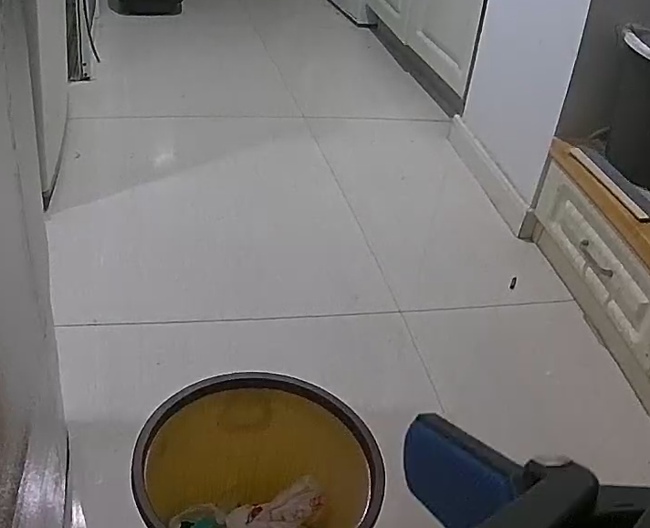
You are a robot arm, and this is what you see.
- Seen from the camera, which is farther off, the point at (4, 454) or the point at (438, 15)?
- It's the point at (438, 15).
- Say whether the point at (386, 45) is located less than 100 centimetres from the camera that shot this. (Y/N)
- N.
- Any idea how far the point at (269, 338) is from the point at (364, 396)?
- approx 19.8 centimetres
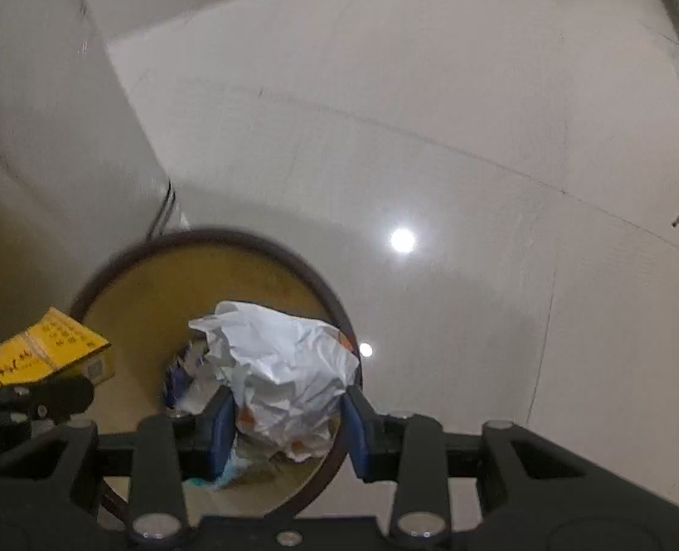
- Seen from the camera, which is farther off, the point at (106, 416) or the point at (275, 37)?
- It's the point at (275, 37).
- Say whether the point at (97, 303) is located less than 59 centimetres from the camera that shot this. (Y/N)
- Y.
- Any idea how far the point at (275, 37) is from the point at (470, 110)?
- approx 40.7 centimetres
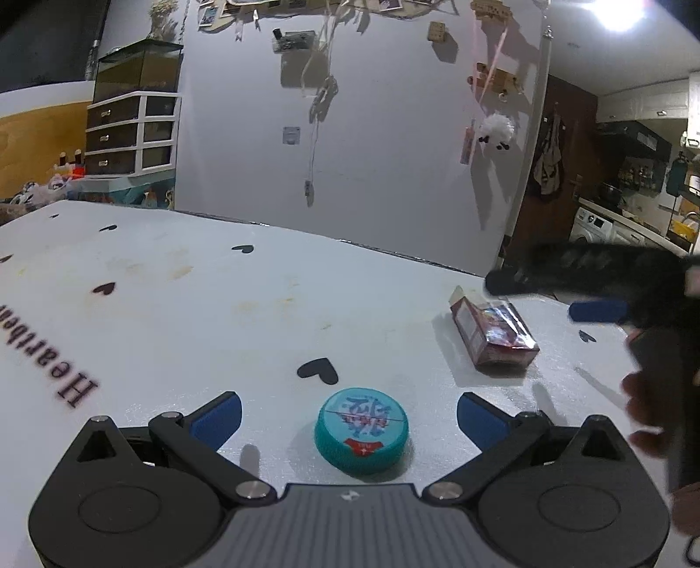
- Seen from the camera, which is farther off, the point at (309, 244) or the point at (71, 301)?
- It's the point at (309, 244).
- Say whether the point at (536, 215) is located less than 420 centimetres from the camera that shot this. (Y/N)
- Y.
- Any idea how far the point at (385, 233) is from the point at (536, 215)?
- approx 239.9 centimetres
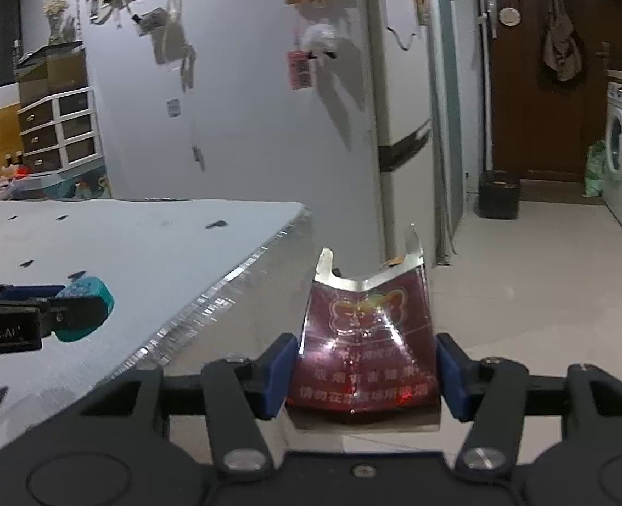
- Seen from the camera, which is farther off, the point at (567, 161) or the point at (33, 88)?
- It's the point at (567, 161).
- Say whether the point at (333, 310) is located less than 23 centimetres from the camera that shot this. (Y/N)
- Y.
- Any idea how far the point at (127, 318) is from the point at (600, 131)?
- approx 313.4 centimetres
